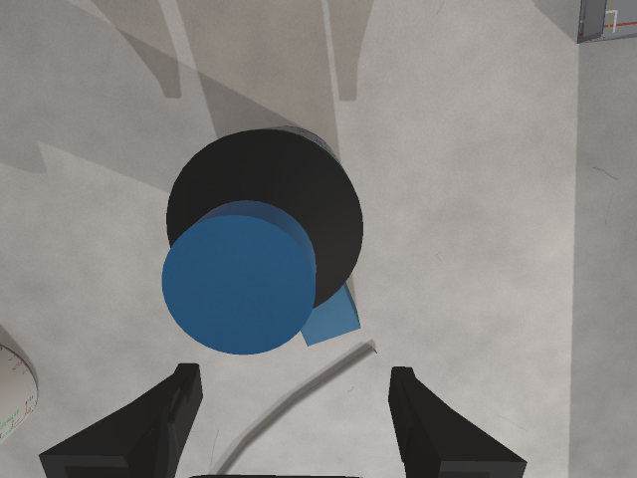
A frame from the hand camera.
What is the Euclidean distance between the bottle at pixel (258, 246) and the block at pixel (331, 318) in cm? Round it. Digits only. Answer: 13
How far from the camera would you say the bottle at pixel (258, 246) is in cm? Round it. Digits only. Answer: 7
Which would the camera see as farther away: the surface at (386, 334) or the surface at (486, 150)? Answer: surface at (386, 334)
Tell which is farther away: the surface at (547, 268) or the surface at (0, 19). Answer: surface at (547, 268)
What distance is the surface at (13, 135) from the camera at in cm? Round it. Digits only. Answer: 18
